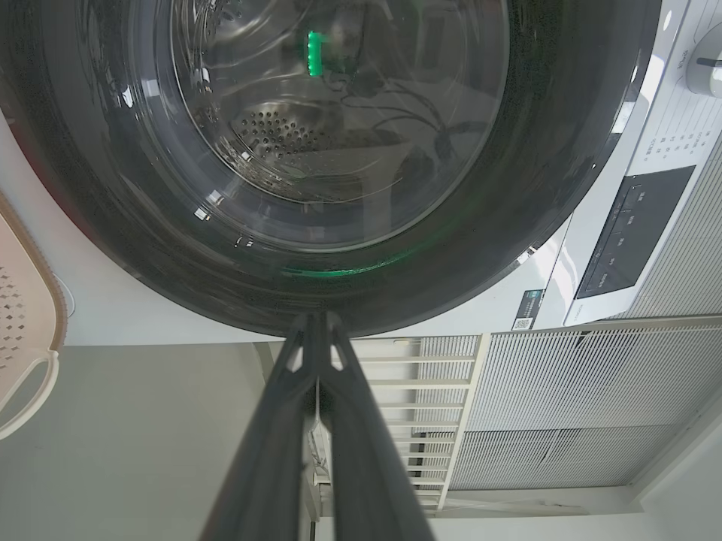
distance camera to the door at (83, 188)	12 inches
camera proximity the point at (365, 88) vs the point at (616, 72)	the point at (616, 72)
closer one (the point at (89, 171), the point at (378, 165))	the point at (89, 171)
